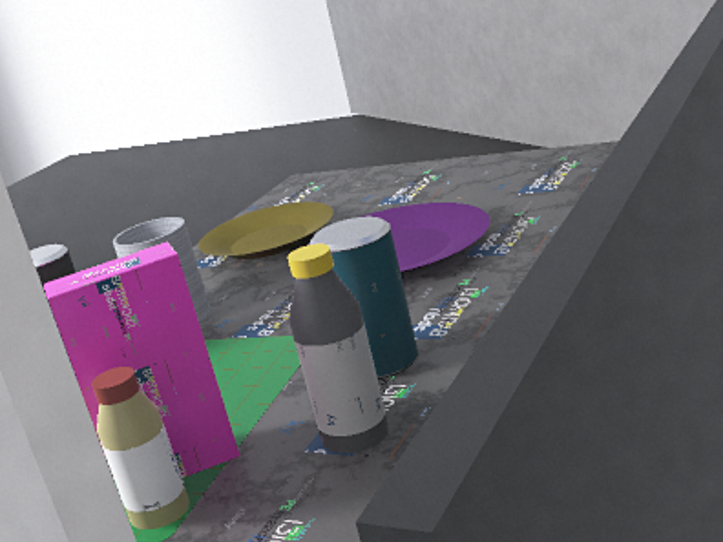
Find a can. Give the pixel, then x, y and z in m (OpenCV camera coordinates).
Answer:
[375, 289], at (0.010, 0.015, 0.765)

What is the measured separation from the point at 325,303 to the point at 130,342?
141 millimetres

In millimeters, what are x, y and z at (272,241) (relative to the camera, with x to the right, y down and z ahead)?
(-109, -35, 1180)

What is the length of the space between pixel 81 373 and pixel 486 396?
44.7 cm

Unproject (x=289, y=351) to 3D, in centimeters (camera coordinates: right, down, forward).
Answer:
(-6.6, 7.4, 88.3)

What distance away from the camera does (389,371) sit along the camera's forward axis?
2.591 feet

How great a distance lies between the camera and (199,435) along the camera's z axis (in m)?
0.71

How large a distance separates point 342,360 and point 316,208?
570 millimetres

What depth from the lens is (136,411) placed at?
0.63 meters

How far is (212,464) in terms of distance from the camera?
718 millimetres

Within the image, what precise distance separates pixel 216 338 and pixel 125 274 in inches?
11.90

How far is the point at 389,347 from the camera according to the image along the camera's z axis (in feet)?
2.57

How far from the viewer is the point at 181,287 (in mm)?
672

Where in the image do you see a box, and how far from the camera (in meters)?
(146, 340), 0.672 meters

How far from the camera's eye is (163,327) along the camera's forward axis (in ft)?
2.21

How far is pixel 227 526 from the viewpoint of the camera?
643 mm

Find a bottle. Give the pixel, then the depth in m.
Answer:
[335,354], 0.670 m

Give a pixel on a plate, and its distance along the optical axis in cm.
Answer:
(265, 230), 122.8 cm
